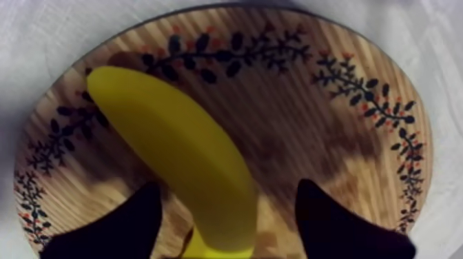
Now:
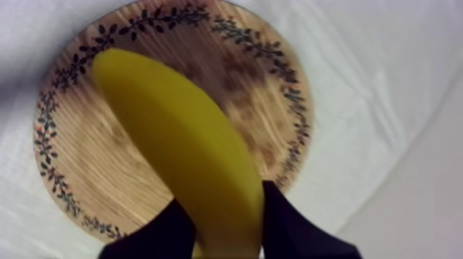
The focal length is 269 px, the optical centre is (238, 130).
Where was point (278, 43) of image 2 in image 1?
[411, 104]
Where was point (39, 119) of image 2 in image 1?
[22, 205]
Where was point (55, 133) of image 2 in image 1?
[48, 223]
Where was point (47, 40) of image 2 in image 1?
[12, 90]
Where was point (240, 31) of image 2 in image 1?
[361, 83]
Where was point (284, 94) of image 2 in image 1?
[400, 176]
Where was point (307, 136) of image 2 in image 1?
[412, 221]
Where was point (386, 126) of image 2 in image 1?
out of view
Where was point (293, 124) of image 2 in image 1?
[401, 211]
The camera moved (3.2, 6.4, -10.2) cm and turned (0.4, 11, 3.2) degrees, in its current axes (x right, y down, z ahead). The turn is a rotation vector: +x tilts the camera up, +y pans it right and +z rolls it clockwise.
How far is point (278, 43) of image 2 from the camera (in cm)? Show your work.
Match in image 1: (411, 104)
Lens distortion: too large to triangulate
Depth ≈ 24.4 cm
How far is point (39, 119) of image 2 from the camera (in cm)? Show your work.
Match in image 1: (22, 205)
Lens distortion: too large to triangulate
Depth ≈ 19.4 cm
